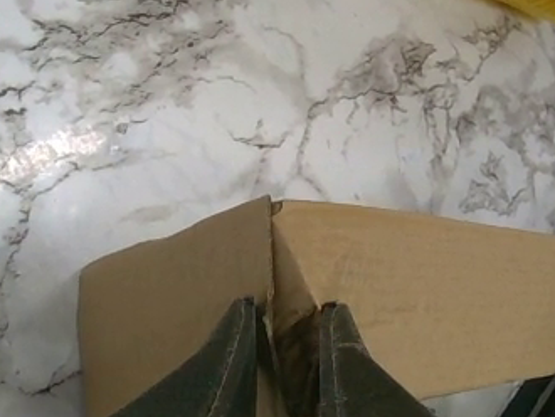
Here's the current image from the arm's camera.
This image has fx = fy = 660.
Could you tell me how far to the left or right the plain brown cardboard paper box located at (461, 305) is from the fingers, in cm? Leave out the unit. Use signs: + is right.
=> 4.8
